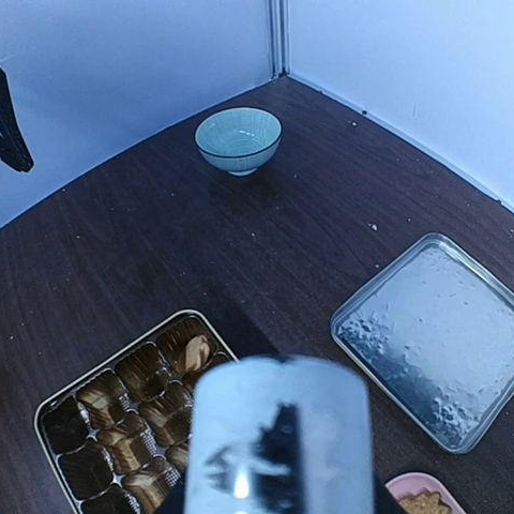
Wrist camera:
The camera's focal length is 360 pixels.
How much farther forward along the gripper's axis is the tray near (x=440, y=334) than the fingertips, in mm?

209

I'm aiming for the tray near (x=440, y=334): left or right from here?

right

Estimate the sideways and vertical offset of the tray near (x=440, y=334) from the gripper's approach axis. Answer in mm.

right 164 / down 119

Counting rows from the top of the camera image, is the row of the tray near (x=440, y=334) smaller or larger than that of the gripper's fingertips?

smaller

